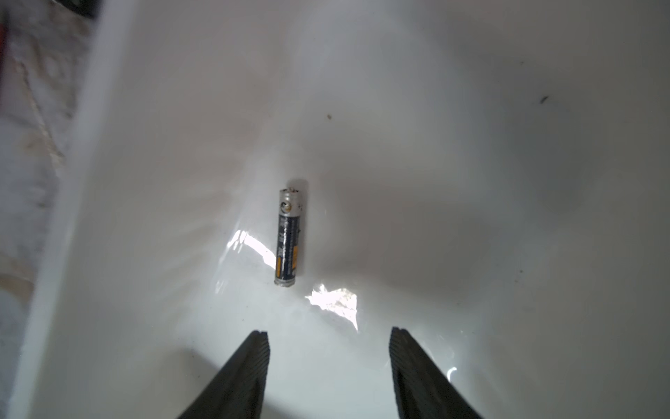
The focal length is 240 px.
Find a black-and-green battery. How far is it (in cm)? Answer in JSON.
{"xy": [289, 195], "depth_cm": 10.8}
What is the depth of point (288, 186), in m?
0.11
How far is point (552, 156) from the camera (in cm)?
10.0
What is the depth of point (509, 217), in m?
0.11
